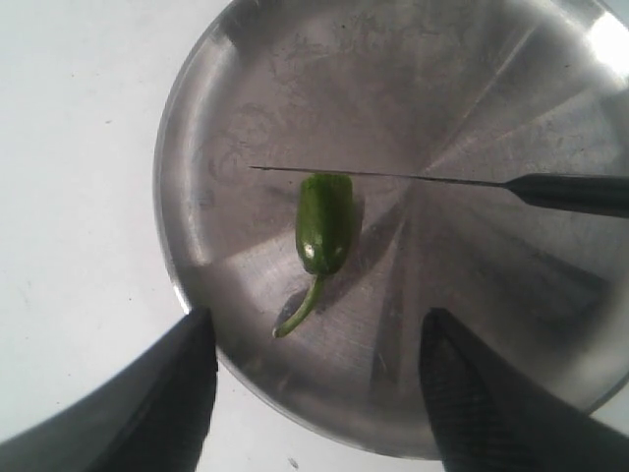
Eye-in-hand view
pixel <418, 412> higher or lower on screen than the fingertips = Lower.
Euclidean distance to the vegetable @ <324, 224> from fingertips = 0.10 meters.
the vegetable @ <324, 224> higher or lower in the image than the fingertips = Higher.
